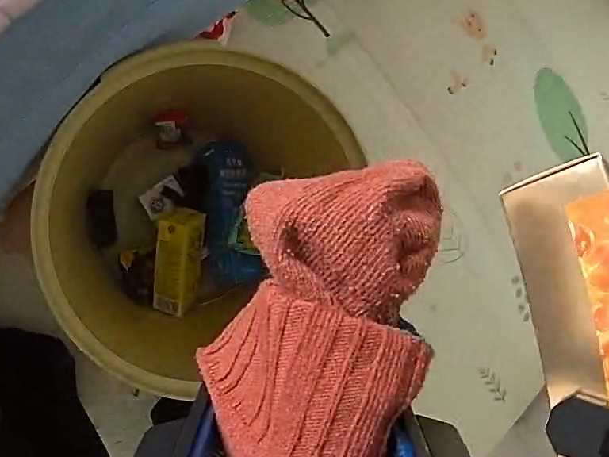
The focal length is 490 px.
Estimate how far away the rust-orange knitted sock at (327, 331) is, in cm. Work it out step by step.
True span ≈ 3.7 cm
Edges: (246, 305), (430, 364)
Span in pixels = sqrt((430 - 246)^2 + (364 - 305)^2) = 193 px
Distance = focal length * true span / span in pixels = 490 * 3.7 / 193 = 9.4 cm
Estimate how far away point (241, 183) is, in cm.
58.2
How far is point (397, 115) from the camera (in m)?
0.70
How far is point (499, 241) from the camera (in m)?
0.80
